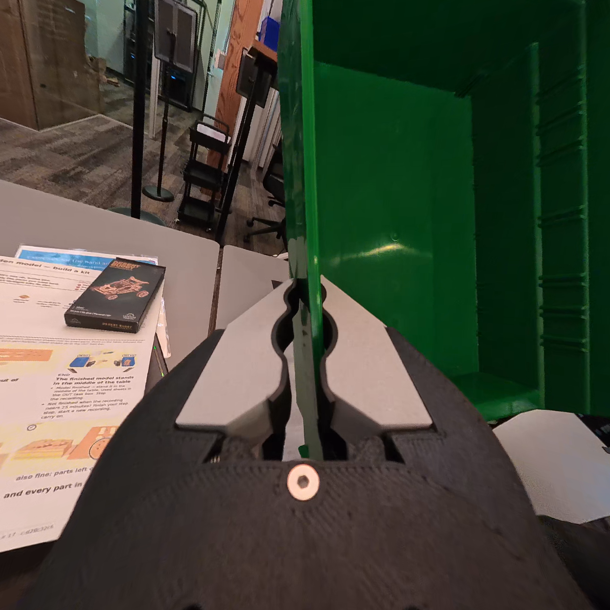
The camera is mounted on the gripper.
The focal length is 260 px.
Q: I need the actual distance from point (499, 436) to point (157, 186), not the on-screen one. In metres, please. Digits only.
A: 2.93
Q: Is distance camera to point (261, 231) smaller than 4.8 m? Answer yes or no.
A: yes
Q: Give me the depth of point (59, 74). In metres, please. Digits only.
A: 2.32
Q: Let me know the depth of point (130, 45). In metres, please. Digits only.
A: 4.00
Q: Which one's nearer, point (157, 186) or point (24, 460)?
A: point (24, 460)
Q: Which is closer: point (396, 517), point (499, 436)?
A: point (396, 517)
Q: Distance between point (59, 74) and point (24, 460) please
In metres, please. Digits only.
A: 3.63
